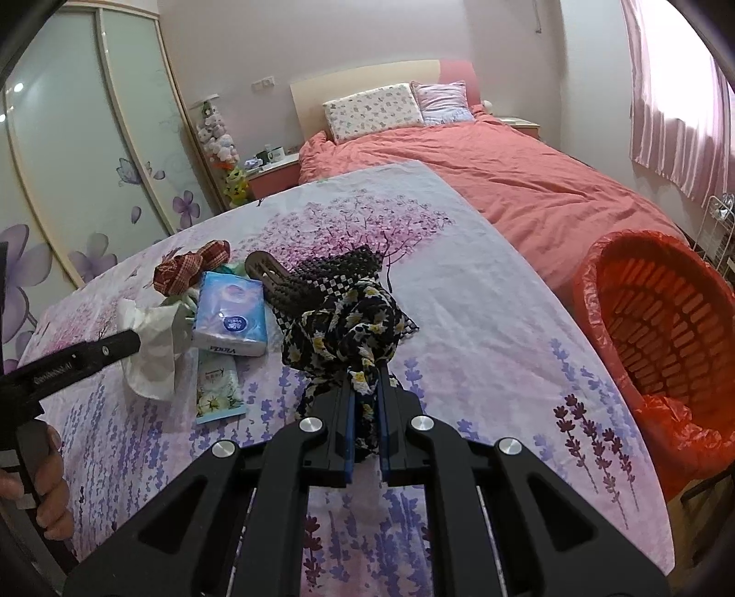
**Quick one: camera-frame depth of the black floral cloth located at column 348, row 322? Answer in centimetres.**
around 11.3 centimetres

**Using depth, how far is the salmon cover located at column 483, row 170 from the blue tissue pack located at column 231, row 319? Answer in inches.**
around 45.2 inches

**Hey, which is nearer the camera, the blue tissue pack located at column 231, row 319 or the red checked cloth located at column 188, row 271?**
the blue tissue pack

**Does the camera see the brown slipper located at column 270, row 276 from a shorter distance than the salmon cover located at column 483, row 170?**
yes

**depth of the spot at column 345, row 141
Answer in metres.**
around 1.696 metres

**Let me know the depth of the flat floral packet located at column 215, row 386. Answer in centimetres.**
around 16.2 centimetres

